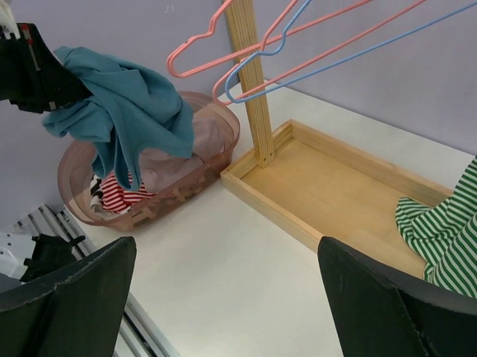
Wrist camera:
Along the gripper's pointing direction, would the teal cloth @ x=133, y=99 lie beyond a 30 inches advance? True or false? false
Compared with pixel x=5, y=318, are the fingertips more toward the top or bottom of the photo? top
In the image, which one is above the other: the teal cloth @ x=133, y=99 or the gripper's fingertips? the teal cloth @ x=133, y=99
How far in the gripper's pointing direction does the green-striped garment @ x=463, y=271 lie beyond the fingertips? 2.4 inches
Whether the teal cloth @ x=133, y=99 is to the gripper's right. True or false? false
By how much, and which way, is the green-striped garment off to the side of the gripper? 8.8 inches to the right
